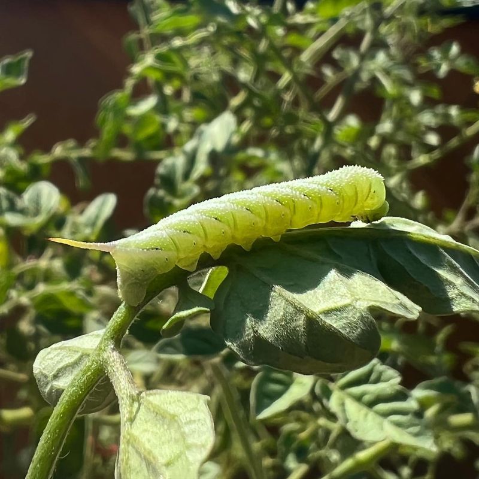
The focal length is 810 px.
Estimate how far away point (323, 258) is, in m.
0.150
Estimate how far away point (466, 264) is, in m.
0.152
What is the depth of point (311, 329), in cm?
14.1
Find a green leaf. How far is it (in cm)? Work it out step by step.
Position in the image: (376, 406)
Opposite edges: (320, 379), (434, 445)
Span in the image = √((434 − 320)² + (445 − 379)²) = 132 px
Real span ≈ 3.2 cm
Depth = focal length × real span ÷ span in the image = 810 × 3.2 ÷ 132 = 19.6 cm
